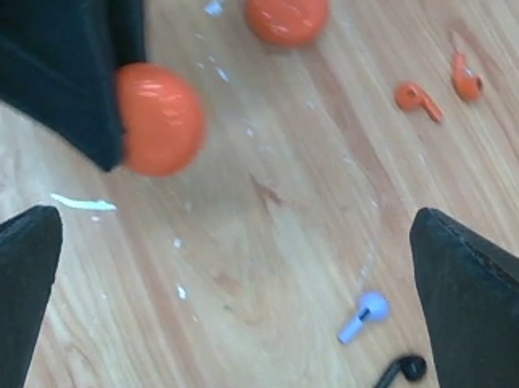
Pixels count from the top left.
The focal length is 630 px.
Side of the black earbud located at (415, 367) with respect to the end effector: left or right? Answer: For alignment with the black earbud located at (415, 367), the direction of travel is right.
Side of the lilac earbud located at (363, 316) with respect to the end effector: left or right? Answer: For alignment with the lilac earbud located at (363, 316), the direction of travel is right.
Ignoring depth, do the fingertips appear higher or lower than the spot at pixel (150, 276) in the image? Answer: In the image, the fingertips appear higher than the spot at pixel (150, 276).
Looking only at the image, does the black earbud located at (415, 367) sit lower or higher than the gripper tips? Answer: In the image, the black earbud located at (415, 367) appears lower than the gripper tips.
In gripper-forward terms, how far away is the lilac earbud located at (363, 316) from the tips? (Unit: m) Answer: The gripper's remaining advance to be level with the lilac earbud located at (363, 316) is 0.066 meters.
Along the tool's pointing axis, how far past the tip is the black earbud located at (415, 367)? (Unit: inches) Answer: The black earbud located at (415, 367) lies ahead of the gripper tips, along the gripper axis, by 1.8 inches.
